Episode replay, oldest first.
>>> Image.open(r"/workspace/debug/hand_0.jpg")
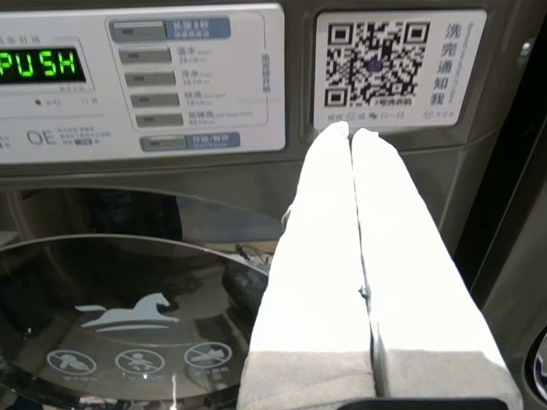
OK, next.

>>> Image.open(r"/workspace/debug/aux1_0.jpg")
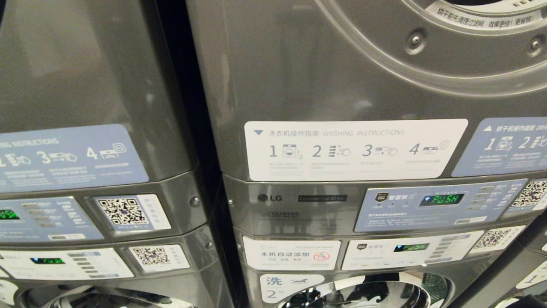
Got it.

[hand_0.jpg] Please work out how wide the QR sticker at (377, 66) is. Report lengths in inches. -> About 4.0 inches.
